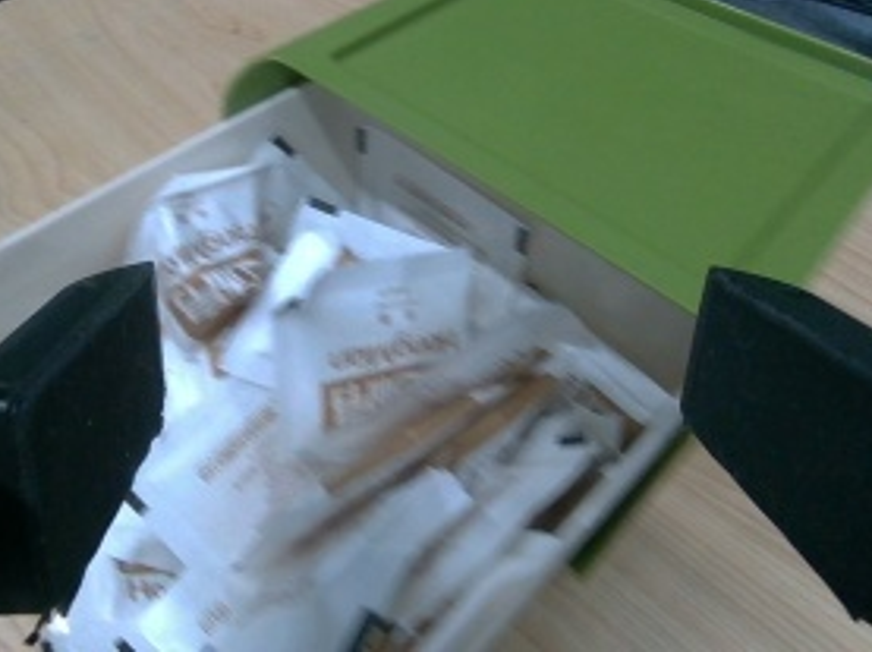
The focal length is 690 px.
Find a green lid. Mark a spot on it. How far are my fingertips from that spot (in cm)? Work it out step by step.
Where the fingertips would meet: pixel (408, 313), depth ≈ 11.2 cm
Green lid: pixel (690, 133), depth ≈ 17.4 cm
Ahead = object depth - fingertip depth = 17.4 - 11.2 = 6.2 cm
Right of the fingertips ≈ 7.7 cm
Down from the fingertips ≈ -4.2 cm
Total distance = √(ahead² + right² + down²) = √(6.2² + 7.7² + (-4.2)²) = 10.7 cm
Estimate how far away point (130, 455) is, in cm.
8.6
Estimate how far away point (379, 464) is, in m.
0.15
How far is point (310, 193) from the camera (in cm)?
21.5
